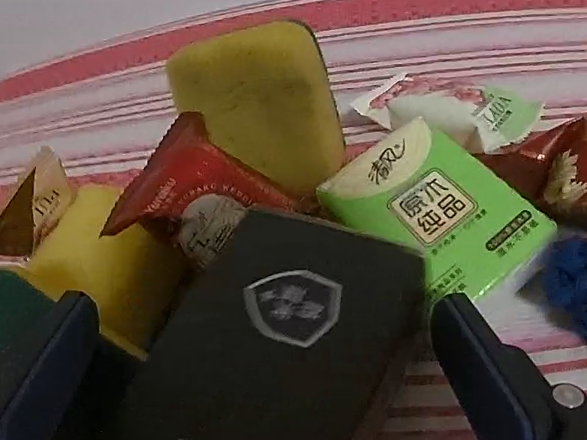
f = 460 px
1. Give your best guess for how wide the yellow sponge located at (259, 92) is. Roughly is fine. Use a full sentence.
Edge to edge, the yellow sponge located at (259, 92) spans 5 cm.
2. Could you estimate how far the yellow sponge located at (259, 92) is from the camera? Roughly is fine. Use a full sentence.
The yellow sponge located at (259, 92) is at a depth of 16 cm.
